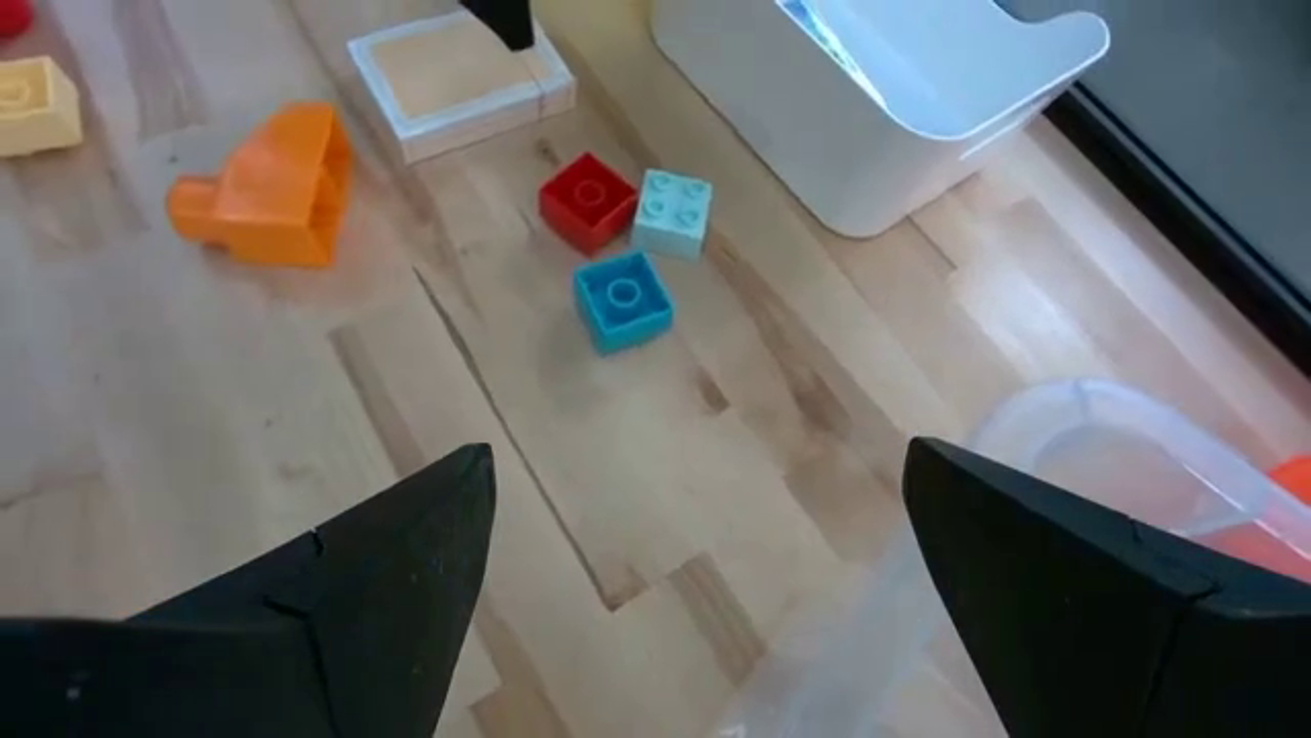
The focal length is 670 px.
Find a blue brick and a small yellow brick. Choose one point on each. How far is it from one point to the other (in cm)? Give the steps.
Blue brick: pixel (625, 304), depth ≈ 27.2 cm
Small yellow brick: pixel (37, 93), depth ≈ 28.1 cm
Difference in the image plane ≈ 26.7 cm
Depth difference = 28.1 − 27.2 = 0.9 cm
Total distance = √(difference in the image plane² + depth difference²) = √(26.7² + 0.9²) = 26.7 cm
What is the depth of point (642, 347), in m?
0.292
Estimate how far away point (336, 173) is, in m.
0.292
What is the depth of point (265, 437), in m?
0.254
